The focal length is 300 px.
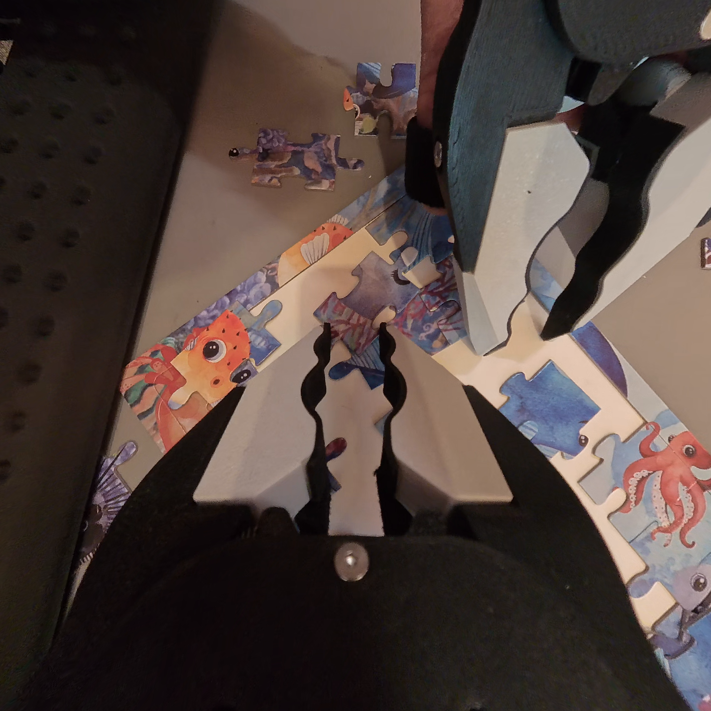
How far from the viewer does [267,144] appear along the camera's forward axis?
0.559 ft

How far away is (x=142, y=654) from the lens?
0.131 ft

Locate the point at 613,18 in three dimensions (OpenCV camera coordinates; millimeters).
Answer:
(48, -63, 56)

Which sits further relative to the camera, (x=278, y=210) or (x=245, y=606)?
(x=278, y=210)

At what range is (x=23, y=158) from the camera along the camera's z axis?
148 mm

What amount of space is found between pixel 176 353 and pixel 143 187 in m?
0.086

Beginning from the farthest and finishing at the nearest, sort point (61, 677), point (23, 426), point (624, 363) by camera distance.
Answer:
point (624, 363) > point (23, 426) > point (61, 677)

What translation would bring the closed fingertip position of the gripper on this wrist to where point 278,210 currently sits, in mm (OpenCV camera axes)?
(-44, -66, 14)

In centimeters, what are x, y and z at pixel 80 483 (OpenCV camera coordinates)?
(-13.0, 6.0, 14.1)

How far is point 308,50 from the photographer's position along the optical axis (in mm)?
177

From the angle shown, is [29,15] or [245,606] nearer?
[245,606]

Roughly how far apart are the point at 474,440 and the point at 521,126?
76 mm

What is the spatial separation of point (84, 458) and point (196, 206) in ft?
0.460

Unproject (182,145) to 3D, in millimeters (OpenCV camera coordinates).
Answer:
(-100, -121, 172)

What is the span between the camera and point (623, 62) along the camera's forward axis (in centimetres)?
6.1

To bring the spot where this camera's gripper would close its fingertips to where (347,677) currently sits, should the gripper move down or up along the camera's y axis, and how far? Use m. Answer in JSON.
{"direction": "down", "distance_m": 0.056}

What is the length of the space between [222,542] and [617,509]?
0.183 m

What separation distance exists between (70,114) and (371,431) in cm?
22.0

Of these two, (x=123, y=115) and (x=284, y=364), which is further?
(x=123, y=115)

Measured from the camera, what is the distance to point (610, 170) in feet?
0.309

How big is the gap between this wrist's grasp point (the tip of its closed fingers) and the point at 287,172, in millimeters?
98

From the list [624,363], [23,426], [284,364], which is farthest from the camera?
[624,363]

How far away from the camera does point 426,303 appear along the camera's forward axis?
6.26 inches

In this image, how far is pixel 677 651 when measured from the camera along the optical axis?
13.6 centimetres

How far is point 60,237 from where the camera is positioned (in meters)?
0.143

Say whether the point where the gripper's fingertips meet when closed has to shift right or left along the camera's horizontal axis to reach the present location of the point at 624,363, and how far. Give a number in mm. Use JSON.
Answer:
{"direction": "right", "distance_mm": 138}

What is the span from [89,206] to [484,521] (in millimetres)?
205
